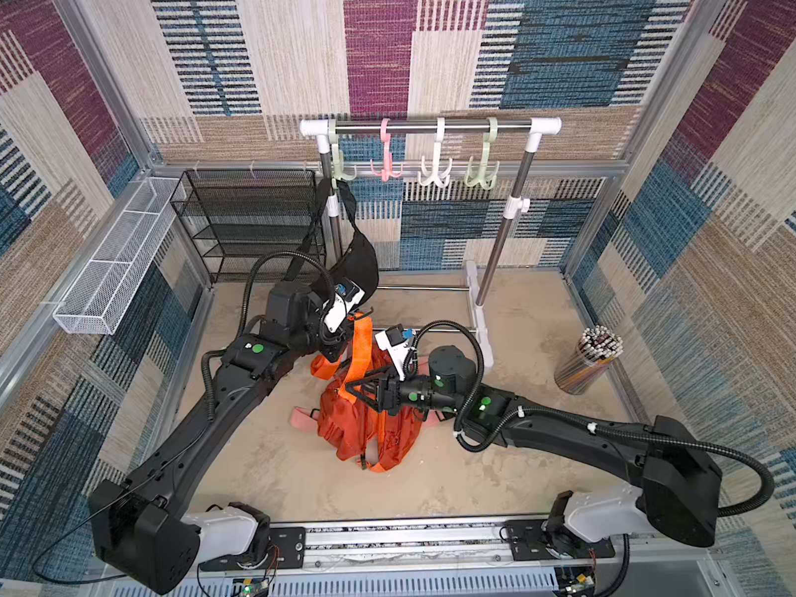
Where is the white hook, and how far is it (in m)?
(444, 175), 0.779 m
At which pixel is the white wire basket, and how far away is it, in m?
(146, 209), 0.907 m
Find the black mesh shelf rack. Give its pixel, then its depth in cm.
(228, 218), 110.5 cm
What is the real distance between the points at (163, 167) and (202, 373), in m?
0.687
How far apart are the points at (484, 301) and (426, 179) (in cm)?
42.3
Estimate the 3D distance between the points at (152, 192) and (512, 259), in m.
1.058
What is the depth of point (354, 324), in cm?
71.7
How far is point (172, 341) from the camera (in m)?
1.064
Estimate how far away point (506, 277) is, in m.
1.218
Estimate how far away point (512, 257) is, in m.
1.237
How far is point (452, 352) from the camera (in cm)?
59.4
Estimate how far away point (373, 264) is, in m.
0.936
